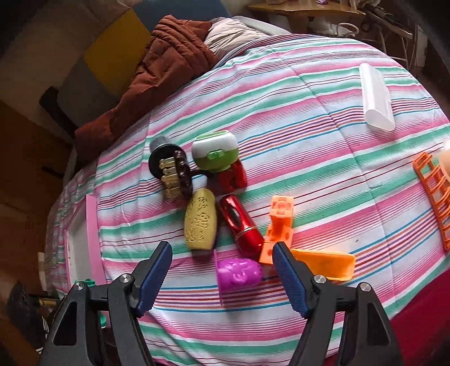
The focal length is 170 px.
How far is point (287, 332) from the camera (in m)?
0.128
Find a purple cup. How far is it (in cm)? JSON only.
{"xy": [237, 271], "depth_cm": 14.8}
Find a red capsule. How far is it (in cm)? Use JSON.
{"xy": [238, 222], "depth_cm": 17.6}
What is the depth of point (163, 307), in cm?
19.3
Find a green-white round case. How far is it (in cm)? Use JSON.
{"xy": [215, 153], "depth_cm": 17.0}
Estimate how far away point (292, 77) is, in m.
0.237
